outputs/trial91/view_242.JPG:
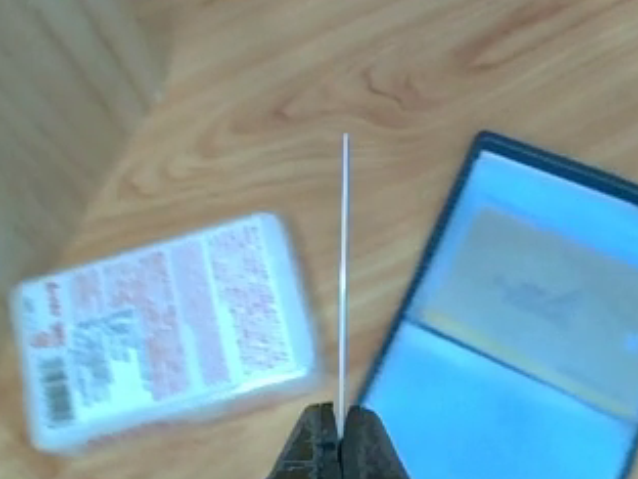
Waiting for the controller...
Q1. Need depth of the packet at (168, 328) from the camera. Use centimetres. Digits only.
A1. 33.2

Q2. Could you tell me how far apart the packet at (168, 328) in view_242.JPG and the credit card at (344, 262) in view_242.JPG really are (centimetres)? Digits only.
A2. 7.6

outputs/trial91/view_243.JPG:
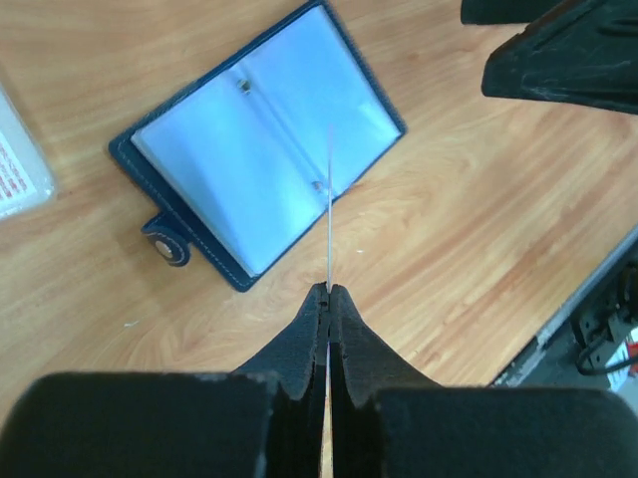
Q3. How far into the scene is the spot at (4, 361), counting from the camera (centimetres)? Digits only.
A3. 19.4

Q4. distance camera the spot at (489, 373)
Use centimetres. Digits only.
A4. 34.8

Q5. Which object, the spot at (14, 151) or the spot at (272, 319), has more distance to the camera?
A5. spot at (272, 319)

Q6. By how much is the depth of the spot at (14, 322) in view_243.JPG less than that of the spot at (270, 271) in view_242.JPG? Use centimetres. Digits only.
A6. 13.9

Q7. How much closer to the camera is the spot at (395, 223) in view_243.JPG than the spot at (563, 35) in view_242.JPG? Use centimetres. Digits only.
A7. 8.2

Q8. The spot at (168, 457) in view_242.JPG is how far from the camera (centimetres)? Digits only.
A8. 34.3

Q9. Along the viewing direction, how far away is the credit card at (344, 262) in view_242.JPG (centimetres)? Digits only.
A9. 35.9

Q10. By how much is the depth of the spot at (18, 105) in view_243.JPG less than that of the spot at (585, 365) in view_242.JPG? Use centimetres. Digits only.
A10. 12.4

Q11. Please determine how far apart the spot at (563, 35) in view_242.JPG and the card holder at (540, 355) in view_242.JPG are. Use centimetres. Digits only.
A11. 14.3

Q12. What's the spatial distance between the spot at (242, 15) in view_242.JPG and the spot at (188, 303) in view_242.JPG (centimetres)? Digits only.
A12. 14.6

